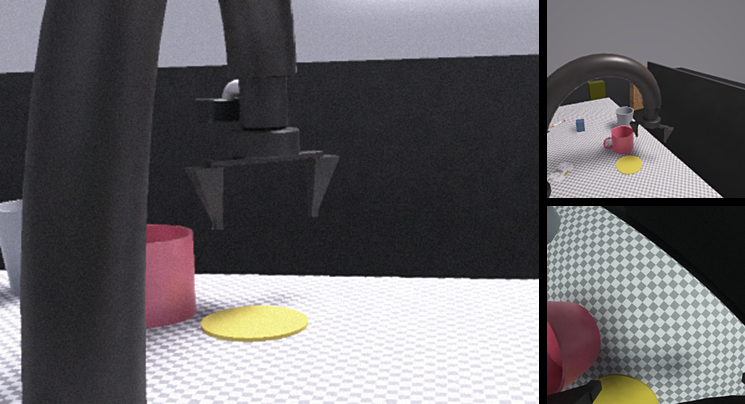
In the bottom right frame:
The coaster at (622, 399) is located 11cm from the end effector's fingertips.
